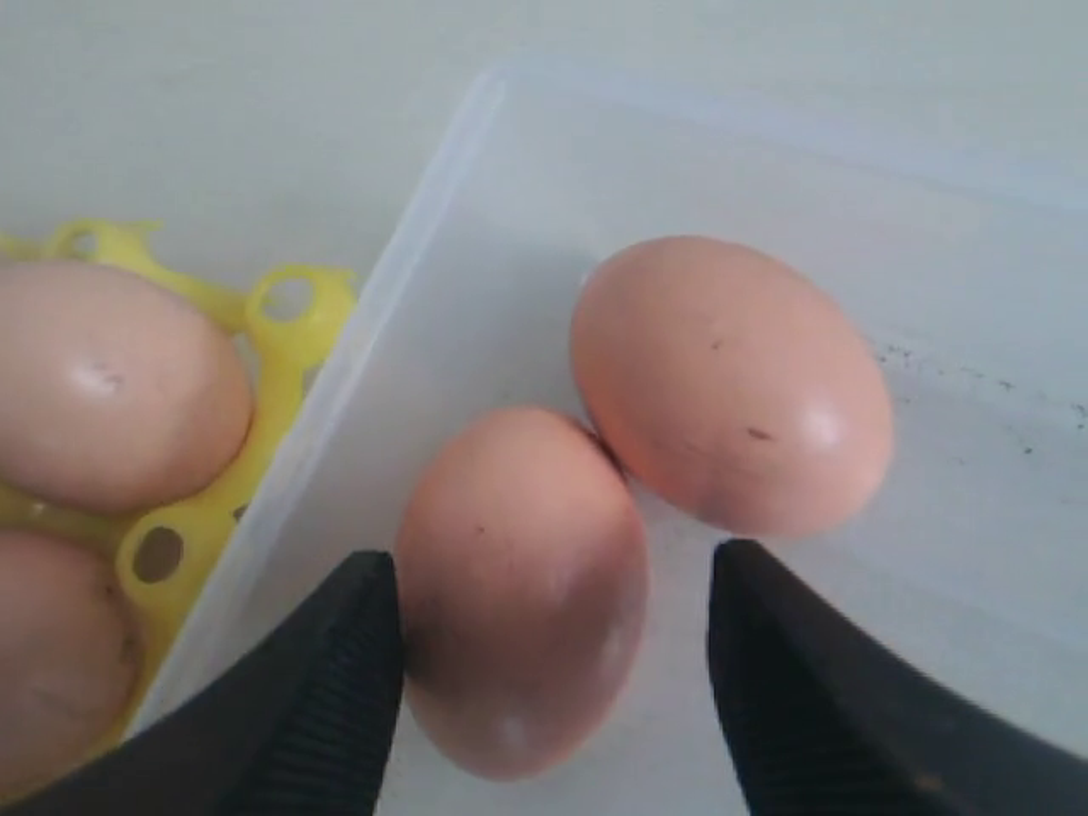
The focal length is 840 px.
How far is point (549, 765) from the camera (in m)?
0.126
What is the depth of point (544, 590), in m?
0.120
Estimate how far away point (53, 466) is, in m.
0.131
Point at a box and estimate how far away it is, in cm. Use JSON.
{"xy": [954, 255], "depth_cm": 16.6}
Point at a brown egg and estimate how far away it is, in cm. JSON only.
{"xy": [522, 577], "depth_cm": 12.0}
